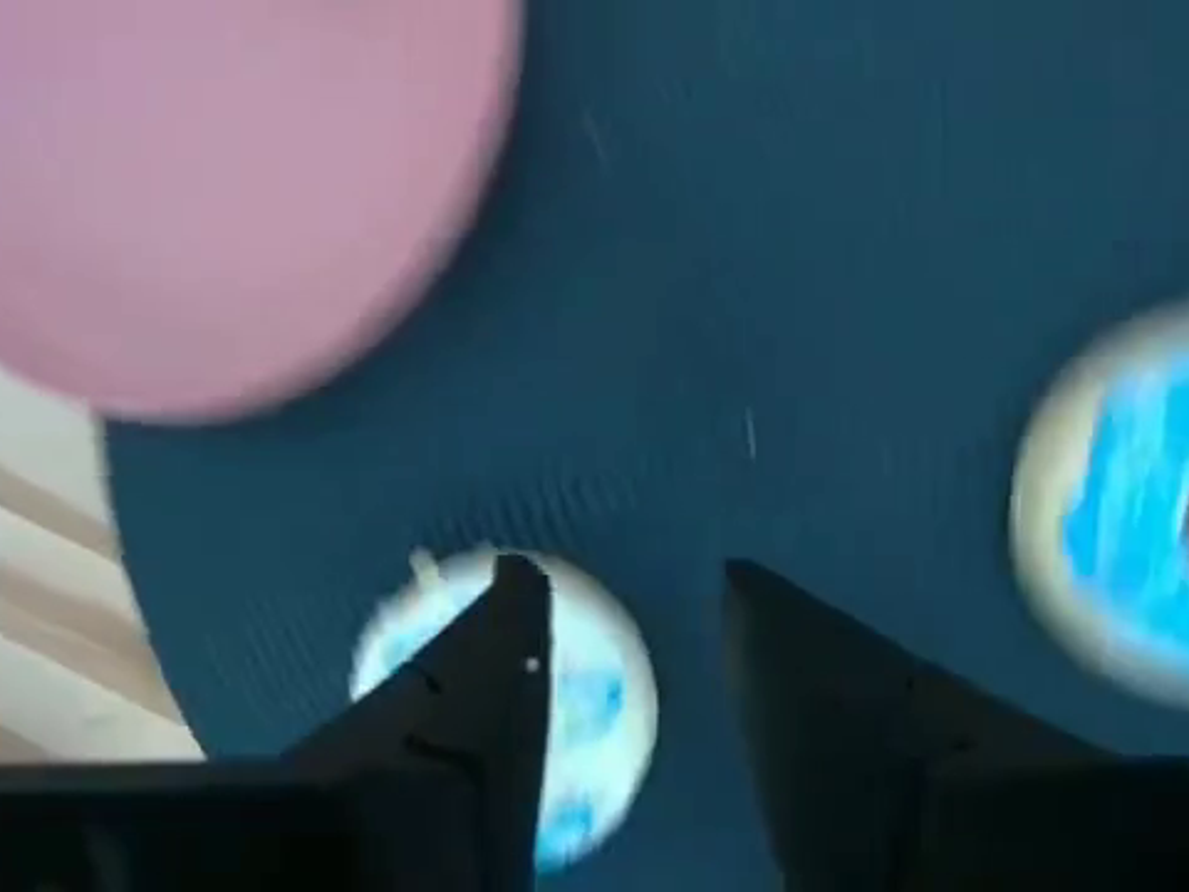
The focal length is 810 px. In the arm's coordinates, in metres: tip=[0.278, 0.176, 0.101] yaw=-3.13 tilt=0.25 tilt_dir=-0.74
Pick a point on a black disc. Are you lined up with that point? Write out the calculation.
Black disc: at (831, 323)
Going straight down, the gripper lands at: (672, 443)
Error right in the picture ≈ 0.040 m
Error up in the picture ≈ 0.034 m
Picture right, in the arm's axes = (cos(yaw), sin(yaw)) = (cos(-3.13), sin(-3.13)) = (-1.000, -0.012)
Picture up, in the arm's axes = (-sin(yaw), cos(yaw)) = (0.012, -1.000)
Move = error right × picture right + error up × picture up = 0.040 × (-1.000, -0.012) + 0.034 × (0.012, -1.000) = (-0.040, -0.034) m
Target = tip + move = (0.278, 0.176) + (-0.040, -0.034) = (0.238, 0.142) m
Length of the move = √((-0.040)² + (-0.034)²) = 0.052 m
Lined up (within 0.02 m)? 0.052 ≥ 0.02, so no
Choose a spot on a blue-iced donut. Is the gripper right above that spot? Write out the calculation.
Blue-iced donut: at (1143, 516)
Going straight down, the gripper lands at: (672, 443)
Error right in the picture ≈ 0.105 m
Error up in the picture ≈ -0.007 m
Picture right, in the arm's axes = (cos(yaw), sin(yaw)) = (cos(-3.13), sin(-3.13)) = (-1.000, -0.012)
Picture up, in the arm's axes = (-sin(yaw), cos(yaw)) = (0.012, -1.000)
Move = error right × picture right + error up × picture up = 0.105 × (-1.000, -0.012) + (-0.007) × (0.012, -1.000) = (-0.105, 0.006) m
Target = tip + move = (0.278, 0.176) + (-0.105, 0.006) = (0.173, 0.182) m
Length of the move = √((-0.105)² + 0.006²) = 0.105 m
Lined up (within 0.02 m)? 0.105 ≥ 0.02, so no
